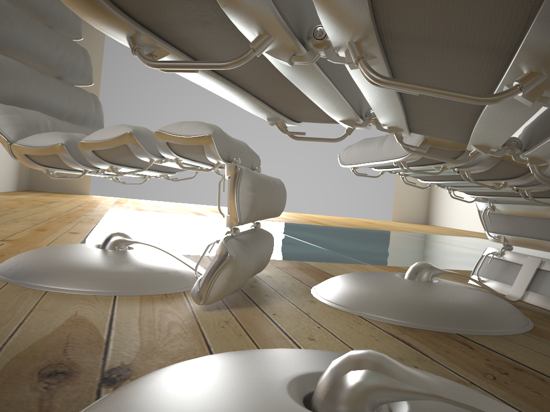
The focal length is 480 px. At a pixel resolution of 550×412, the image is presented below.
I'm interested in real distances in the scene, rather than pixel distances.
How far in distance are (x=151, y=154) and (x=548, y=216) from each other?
1.00m

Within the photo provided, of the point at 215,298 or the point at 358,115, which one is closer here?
the point at 358,115

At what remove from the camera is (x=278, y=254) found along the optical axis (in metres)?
1.98

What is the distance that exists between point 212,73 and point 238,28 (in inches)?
5.1

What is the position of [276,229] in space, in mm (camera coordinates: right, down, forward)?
(10, 270, 3417)

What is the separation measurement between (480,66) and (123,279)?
941 mm

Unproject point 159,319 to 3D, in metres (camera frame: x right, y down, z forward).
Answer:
(-0.21, 0.23, 0.87)

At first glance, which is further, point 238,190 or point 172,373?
point 238,190

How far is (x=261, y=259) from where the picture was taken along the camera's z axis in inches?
48.2

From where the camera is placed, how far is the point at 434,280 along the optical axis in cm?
126

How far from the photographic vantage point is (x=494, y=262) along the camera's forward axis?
147 cm

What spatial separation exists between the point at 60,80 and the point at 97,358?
109 centimetres

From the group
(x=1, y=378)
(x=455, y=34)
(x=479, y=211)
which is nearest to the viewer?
(x=455, y=34)

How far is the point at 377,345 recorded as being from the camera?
84 centimetres

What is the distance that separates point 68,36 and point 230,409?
1.48m

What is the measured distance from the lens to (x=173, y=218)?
11.4 feet

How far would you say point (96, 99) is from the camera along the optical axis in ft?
4.96

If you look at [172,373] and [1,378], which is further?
[1,378]

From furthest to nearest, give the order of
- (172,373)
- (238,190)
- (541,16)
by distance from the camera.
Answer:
(238,190)
(172,373)
(541,16)

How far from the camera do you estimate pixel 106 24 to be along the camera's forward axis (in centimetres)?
31

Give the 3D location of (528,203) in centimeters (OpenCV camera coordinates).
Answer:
(70, 3, 132)

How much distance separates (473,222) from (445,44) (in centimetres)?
707

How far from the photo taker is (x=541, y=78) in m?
0.25
